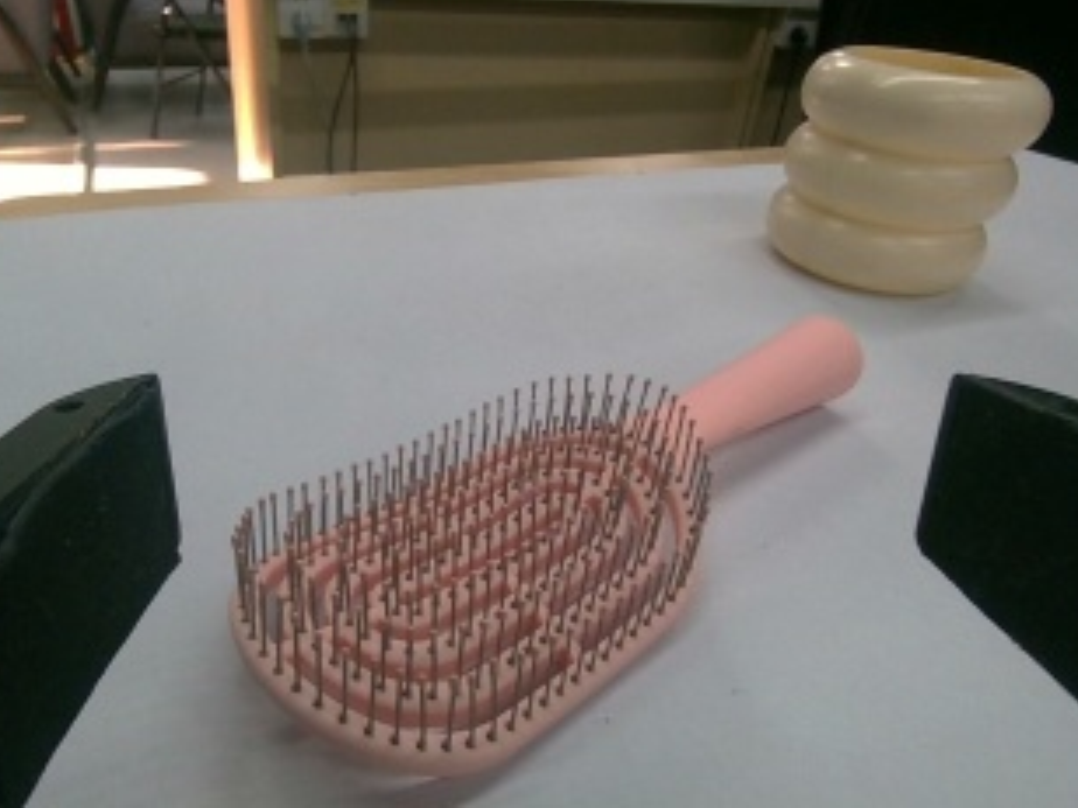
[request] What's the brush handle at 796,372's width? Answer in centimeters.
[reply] 2.5 cm or so.
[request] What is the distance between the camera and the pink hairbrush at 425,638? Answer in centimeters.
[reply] That's 16.0 cm.
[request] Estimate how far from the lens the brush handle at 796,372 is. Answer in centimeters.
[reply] Looks like 24.9 cm.
